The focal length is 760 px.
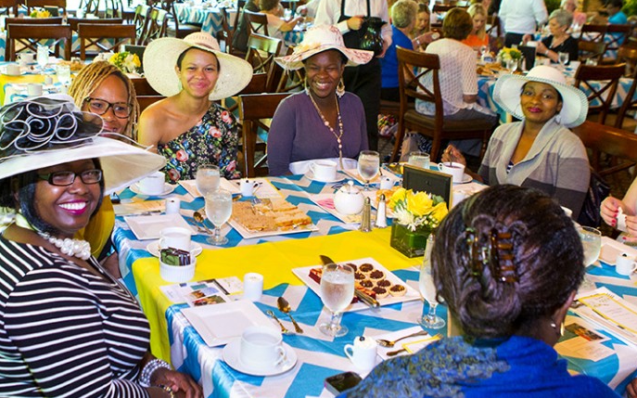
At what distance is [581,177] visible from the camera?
2.81 m

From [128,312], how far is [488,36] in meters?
6.48

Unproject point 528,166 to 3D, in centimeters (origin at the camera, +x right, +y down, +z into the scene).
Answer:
(82, -13, 291)

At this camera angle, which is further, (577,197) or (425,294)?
(577,197)

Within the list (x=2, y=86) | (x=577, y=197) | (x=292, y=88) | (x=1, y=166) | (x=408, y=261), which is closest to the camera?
(x=1, y=166)

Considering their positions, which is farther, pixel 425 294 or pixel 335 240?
pixel 335 240

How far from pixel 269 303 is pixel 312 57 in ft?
5.45

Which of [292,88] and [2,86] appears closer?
[2,86]

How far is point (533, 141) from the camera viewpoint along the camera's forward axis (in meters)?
2.96

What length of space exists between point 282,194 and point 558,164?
3.48 ft

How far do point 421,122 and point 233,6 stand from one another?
5509 millimetres

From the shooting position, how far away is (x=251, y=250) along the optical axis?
2064mm

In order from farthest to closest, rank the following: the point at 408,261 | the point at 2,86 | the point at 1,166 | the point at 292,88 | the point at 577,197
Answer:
the point at 292,88
the point at 2,86
the point at 577,197
the point at 408,261
the point at 1,166

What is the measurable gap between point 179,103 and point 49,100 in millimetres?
1594

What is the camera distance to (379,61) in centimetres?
523

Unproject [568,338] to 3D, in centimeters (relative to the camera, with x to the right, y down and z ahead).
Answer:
(56, 31, 168)

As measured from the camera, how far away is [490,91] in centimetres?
538

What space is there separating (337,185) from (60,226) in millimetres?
1368

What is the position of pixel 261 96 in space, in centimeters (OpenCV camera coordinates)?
(-26, -47, 346)

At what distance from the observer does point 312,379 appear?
1452mm

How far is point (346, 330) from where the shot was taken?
1.65 meters

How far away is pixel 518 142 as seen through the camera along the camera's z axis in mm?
3013

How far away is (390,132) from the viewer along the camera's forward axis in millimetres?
5920
